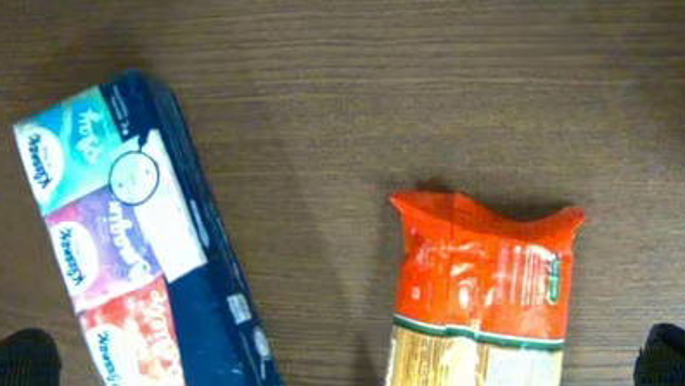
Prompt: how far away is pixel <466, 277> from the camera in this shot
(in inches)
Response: 10.6 inches

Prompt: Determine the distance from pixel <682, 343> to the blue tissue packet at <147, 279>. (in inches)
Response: 9.8 inches

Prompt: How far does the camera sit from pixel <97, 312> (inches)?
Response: 11.3 inches

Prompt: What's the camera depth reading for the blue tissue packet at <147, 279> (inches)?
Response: 11.1 inches

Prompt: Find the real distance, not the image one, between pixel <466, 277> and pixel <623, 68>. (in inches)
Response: 5.7 inches

